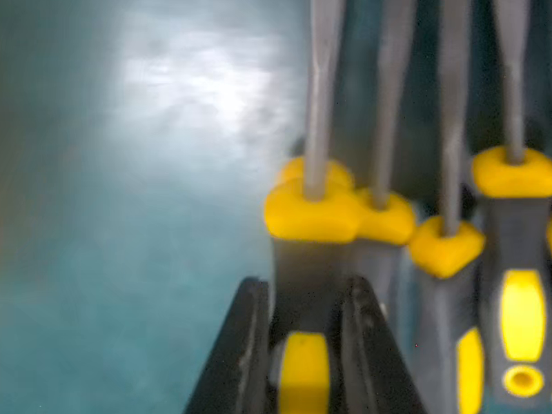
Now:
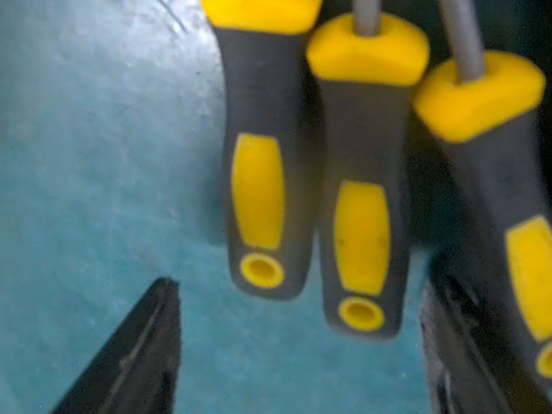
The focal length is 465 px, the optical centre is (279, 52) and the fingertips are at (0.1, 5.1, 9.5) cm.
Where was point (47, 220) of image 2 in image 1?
[105, 304]
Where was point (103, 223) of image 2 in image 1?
[151, 312]
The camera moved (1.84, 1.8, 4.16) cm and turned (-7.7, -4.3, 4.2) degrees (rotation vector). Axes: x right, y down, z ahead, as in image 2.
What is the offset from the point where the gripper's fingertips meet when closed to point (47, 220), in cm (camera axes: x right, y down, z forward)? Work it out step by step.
Match in image 1: (105, 304)
Lens distortion: small
With the camera's turn undone = (105, 304) rotated by (7.7, 4.3, -4.2) degrees = (168, 233)
Disparity in x = 168 - 47 = 121 px
Pixels from centre = 168 - 279 = -111 px
Depth = (focal length * move right - pixels from centre * move ahead) / disparity = (465 * 1.84 - (-111) * 4.16) / 121 = (855.6 - (-461.76)) / 121 = 1317.36 / 121 = 10.9 cm
Right of the camera ≈ -5.5 cm
Down from the camera ≈ 3.7 cm
From the fingertips = (right, down, depth) - fingertips = (-5.5, 3.7, 10.9) - (0.1, 5.1, 9.5) = (-5.6, -1.4, 1.4) cm
Would closing now pinch that exact spot? no
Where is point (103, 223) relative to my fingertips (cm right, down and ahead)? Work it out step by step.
Match in image 1: (151, 312)
Lens distortion: small
With the camera's turn undone = (151, 312) rotated by (7.7, 4.3, -4.2) degrees = (210, 239)
Disparity in x = 210 - 103 = 107 px
Pixels from centre = 210 - 279 = -69 px
Depth = (focal length * move right - pixels from centre * move ahead) / disparity = (465 * 1.84 - (-69) * 4.16) / 107 = (855.6 - (-287.04)) / 107 = 1142.64 / 107 = 10.7 cm
Right of the camera ≈ -4.1 cm
Down from the camera ≈ 3.7 cm
From the fingertips = (right, down, depth) - fingertips = (-4.1, 3.7, 10.7) - (0.1, 5.1, 9.5) = (-4.2, -1.4, 1.2) cm
Would closing now pinch that exact spot? no
